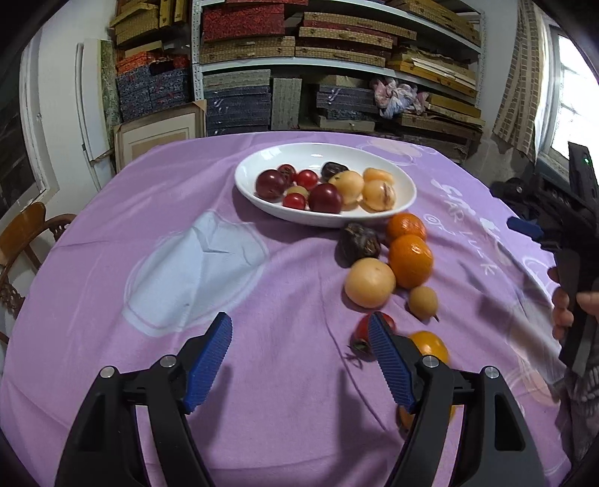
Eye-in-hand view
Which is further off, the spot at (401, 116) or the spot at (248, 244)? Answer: spot at (401, 116)
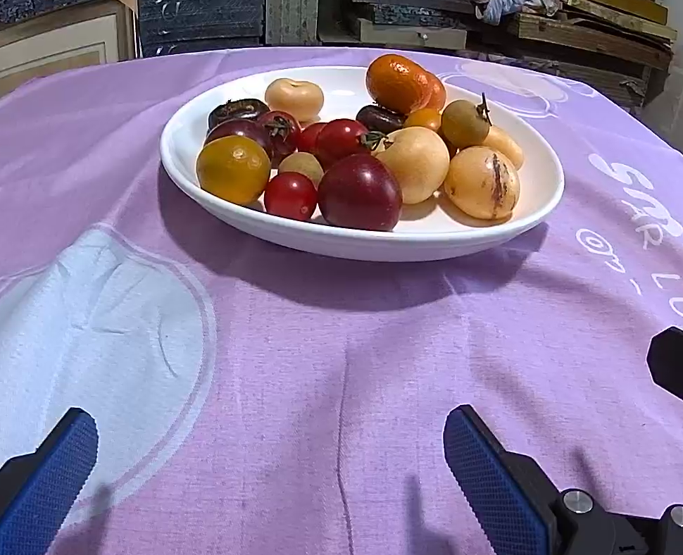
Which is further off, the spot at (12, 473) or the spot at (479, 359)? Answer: spot at (479, 359)
